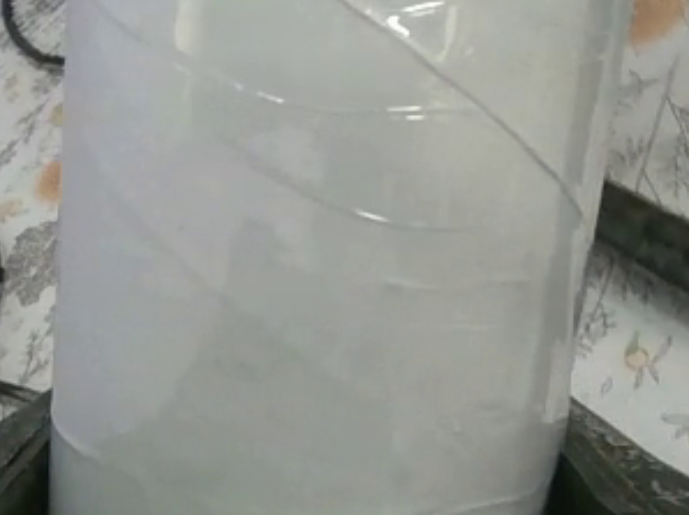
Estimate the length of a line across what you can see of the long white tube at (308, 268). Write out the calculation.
True size ~ 4.4 cm
Edge pixels: (61, 249), (580, 289)
Apparent size = sqrt((580 - 61)**2 + (289 - 249)**2) = 521 px
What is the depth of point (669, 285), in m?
0.36
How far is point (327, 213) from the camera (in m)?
0.07
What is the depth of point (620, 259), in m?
0.37
